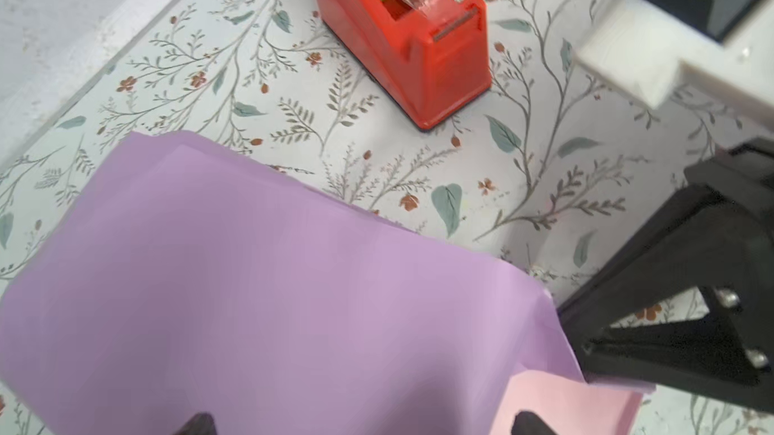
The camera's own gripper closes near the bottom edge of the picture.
The wrapping paper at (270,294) closer than 3 cm to the fingertips?
a) Yes
b) No
b
Does the direction the gripper faces take it within 3.6 cm of the red tape dispenser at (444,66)?
a) Yes
b) No
b
Would the red tape dispenser remain out ahead of the end effector after it moves 9 cm forward?
a) Yes
b) No
a
